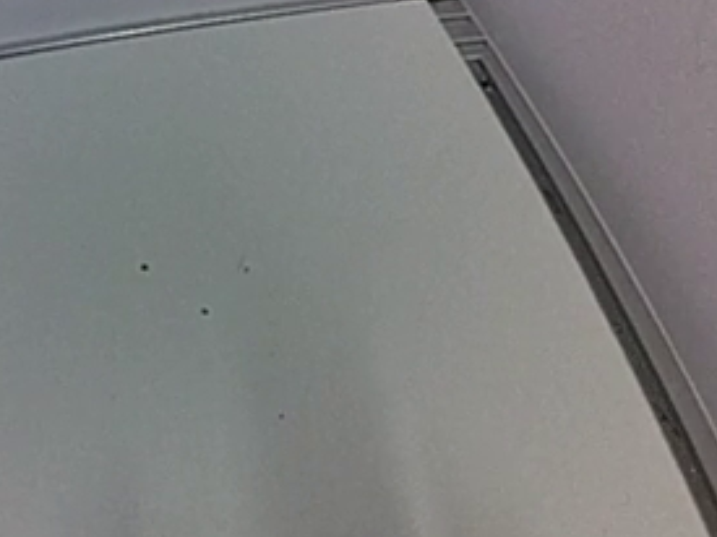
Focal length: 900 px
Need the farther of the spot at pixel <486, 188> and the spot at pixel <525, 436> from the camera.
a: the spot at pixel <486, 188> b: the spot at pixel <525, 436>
a: the spot at pixel <486, 188>
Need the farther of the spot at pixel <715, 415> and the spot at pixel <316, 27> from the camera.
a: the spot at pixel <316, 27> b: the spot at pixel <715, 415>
a: the spot at pixel <316, 27>
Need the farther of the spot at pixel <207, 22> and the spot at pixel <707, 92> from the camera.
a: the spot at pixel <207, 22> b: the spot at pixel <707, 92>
a: the spot at pixel <207, 22>
